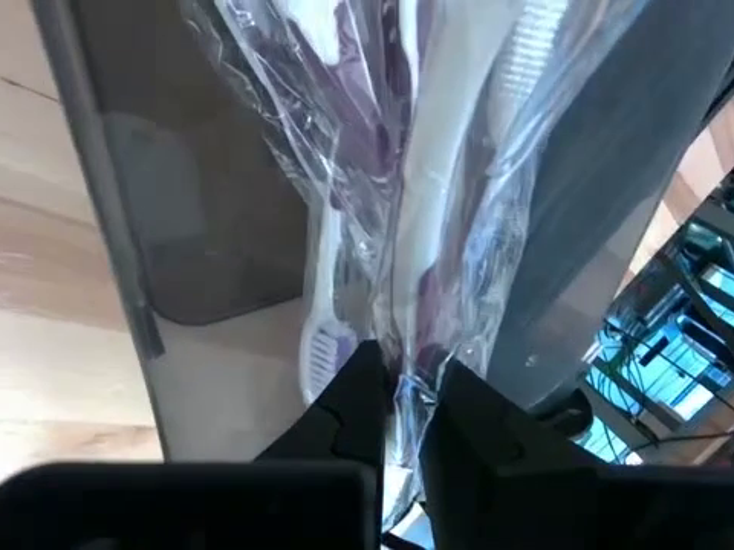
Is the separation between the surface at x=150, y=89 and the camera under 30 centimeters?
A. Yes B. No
A.
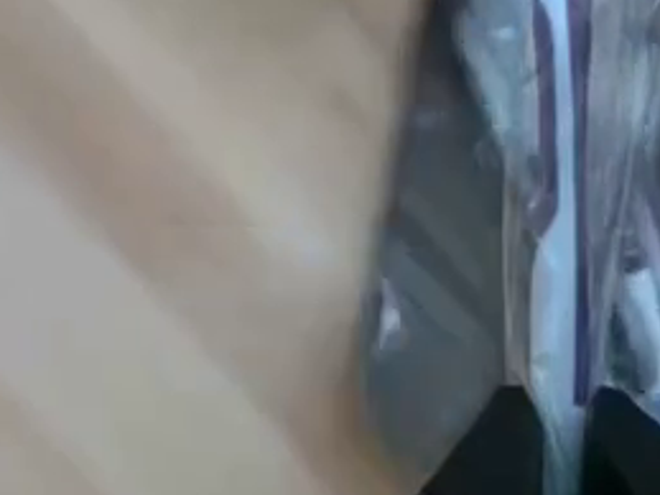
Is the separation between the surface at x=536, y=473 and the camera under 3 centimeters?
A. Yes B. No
B.
